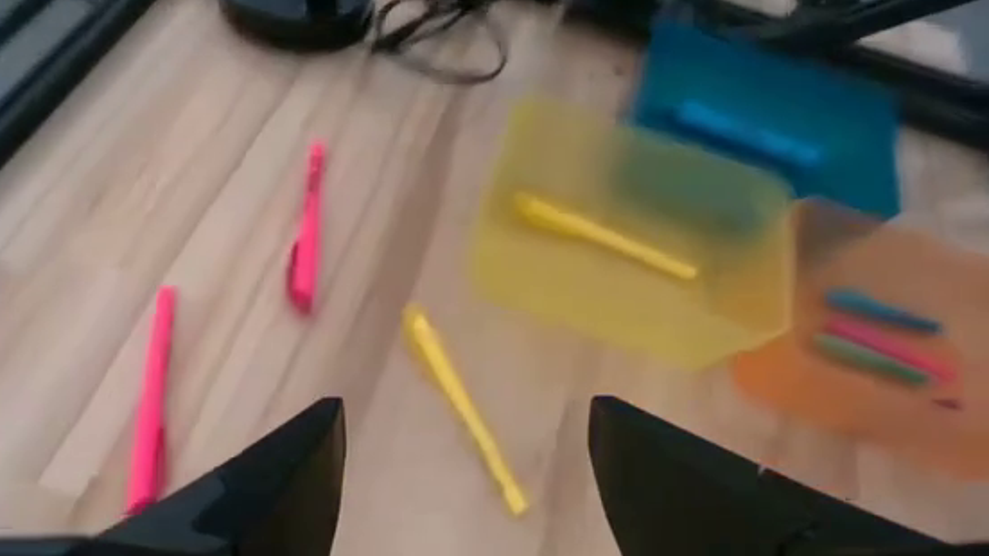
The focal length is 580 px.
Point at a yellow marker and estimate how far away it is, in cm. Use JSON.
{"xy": [420, 332], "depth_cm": 34.8}
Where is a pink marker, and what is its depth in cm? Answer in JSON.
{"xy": [842, 329], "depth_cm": 40.0}
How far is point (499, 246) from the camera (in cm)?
32.4
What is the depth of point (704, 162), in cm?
36.9
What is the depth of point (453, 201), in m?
0.410
